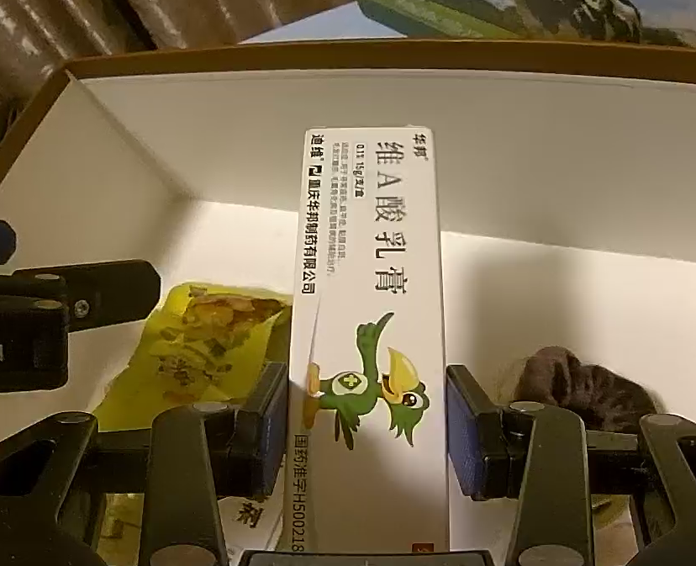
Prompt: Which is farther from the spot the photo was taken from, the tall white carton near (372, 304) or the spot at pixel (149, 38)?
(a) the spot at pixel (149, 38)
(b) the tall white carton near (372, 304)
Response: a

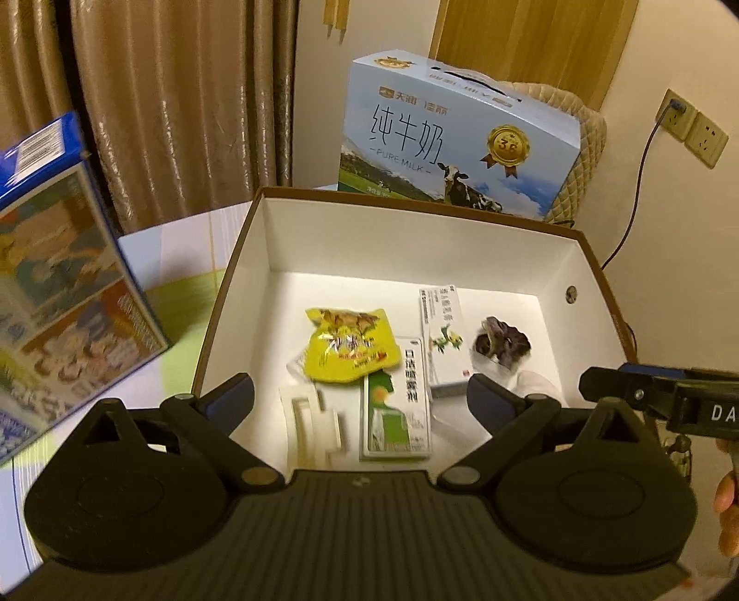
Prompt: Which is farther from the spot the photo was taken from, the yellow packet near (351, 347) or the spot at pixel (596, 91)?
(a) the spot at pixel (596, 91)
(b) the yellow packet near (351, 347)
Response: a

